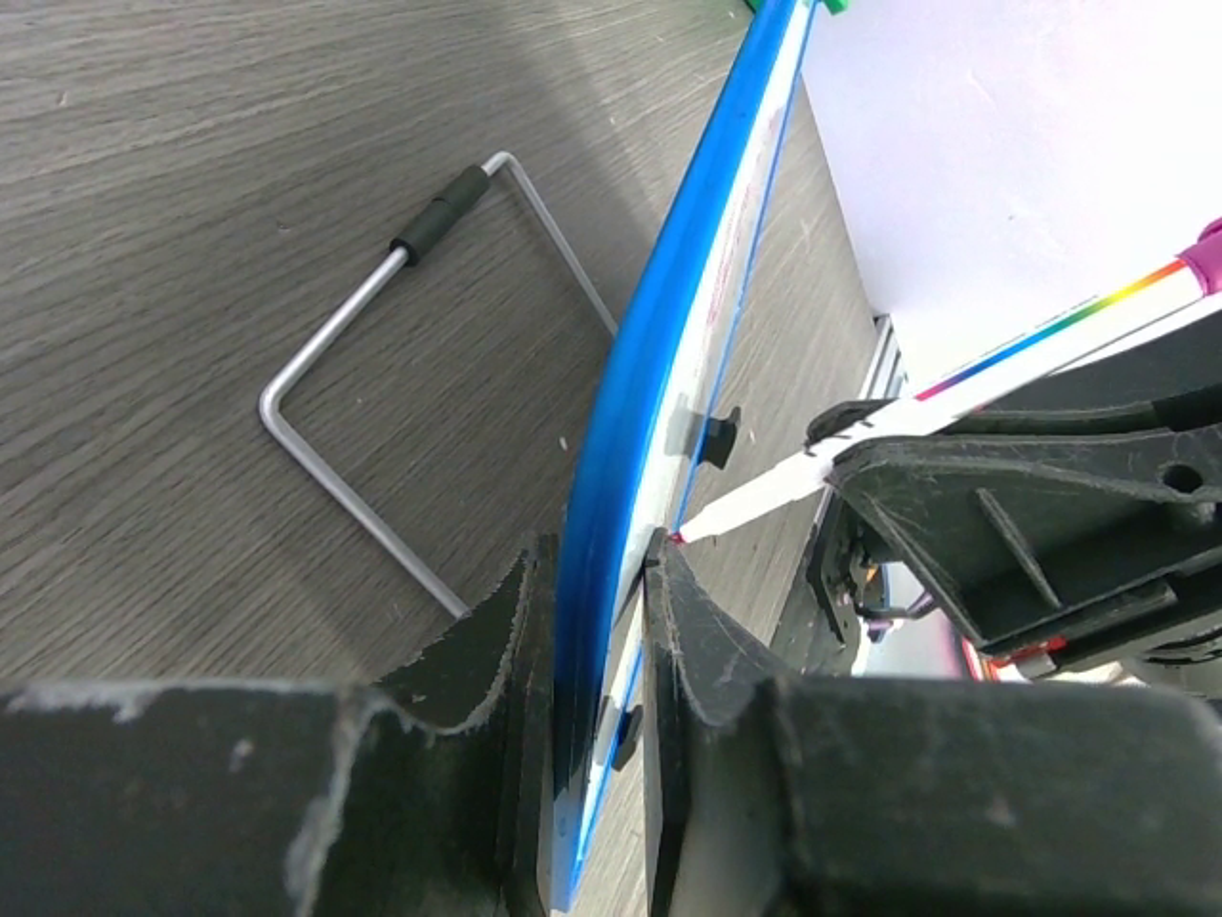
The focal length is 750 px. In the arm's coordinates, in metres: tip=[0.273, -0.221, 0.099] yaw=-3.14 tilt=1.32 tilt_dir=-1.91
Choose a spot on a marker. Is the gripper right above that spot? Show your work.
Marker: at (1173, 297)
Spot straight below the gripper: (332, 583)
Error right in the picture ≈ 0.056 m
Error up in the picture ≈ 0.049 m
Picture right, in the arm's axes = (cos(yaw), sin(yaw)) = (cos(-3.14), sin(-3.14)) = (-1.000, -0.002)
Picture up, in the arm's axes = (-sin(yaw), cos(yaw)) = (0.002, -1.000)
Move = error right * picture right + error up * picture up = 0.056 * (-1.000, -0.002) + 0.049 * (0.002, -1.000) = (-0.056, -0.049) m
Target = tip + move = (0.273, -0.221) + (-0.056, -0.049) = (0.217, -0.270) m
Distance to move = sqrt((-0.056)^2 + (-0.049)^2) = 0.074 m
Lined up (within 0.02 m)? 0.074 >= 0.02, so no
